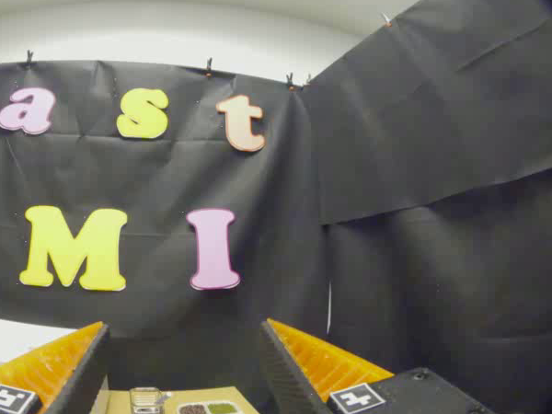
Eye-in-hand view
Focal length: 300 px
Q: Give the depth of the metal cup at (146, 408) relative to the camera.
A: Approx. 19.5 in.
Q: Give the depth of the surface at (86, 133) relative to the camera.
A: Approx. 33.6 in.
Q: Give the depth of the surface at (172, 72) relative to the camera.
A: Approx. 42.3 in.
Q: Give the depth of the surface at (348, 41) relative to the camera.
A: Approx. 77.0 in.
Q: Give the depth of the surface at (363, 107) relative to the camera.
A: Approx. 40.2 in.
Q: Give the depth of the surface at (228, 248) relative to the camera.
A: Approx. 38.5 in.
